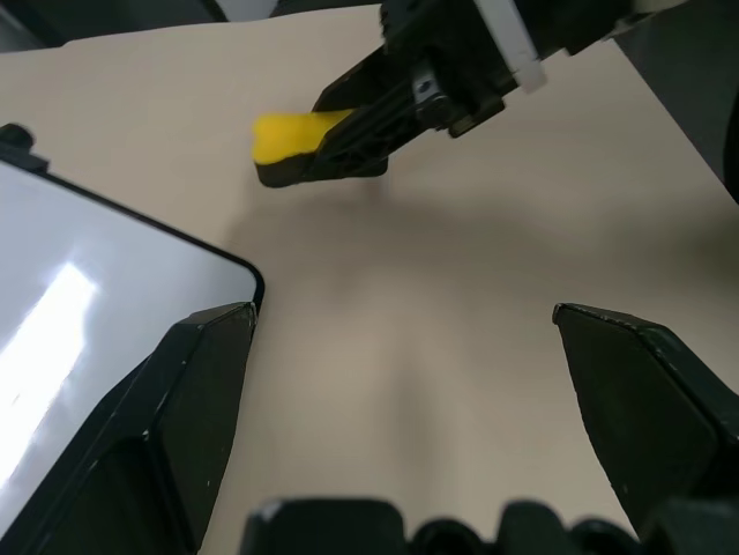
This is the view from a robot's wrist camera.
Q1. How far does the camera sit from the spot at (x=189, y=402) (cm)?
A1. 6.7 cm.

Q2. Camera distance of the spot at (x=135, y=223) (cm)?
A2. 20.6 cm.

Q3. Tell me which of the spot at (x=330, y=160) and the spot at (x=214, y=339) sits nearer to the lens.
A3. The spot at (x=214, y=339).

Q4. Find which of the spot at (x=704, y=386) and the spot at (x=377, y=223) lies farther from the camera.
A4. The spot at (x=377, y=223).

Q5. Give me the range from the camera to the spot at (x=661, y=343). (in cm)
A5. 7.1 cm.

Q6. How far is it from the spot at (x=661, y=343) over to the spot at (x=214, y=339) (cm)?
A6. 7.3 cm.

